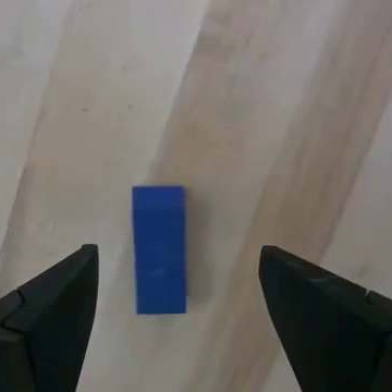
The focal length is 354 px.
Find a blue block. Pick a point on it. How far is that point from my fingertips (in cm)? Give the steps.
Where the fingertips would meet: pixel (181, 261), depth ≈ 11.0 cm
Blue block: pixel (160, 250), depth ≈ 14.3 cm
Forward = object depth − fingertip depth = 14.3 − 11.0 = 3.3 cm
Right of the fingertips ≈ -0.5 cm
Down from the fingertips ≈ 0.1 cm
Straight-line distance = √(forward² + right² + down²) = √(3.3² + (-0.5)² + 0.1²) = 3.3 cm
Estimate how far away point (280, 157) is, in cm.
13.9
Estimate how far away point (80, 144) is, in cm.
13.5
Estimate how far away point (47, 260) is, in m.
0.14
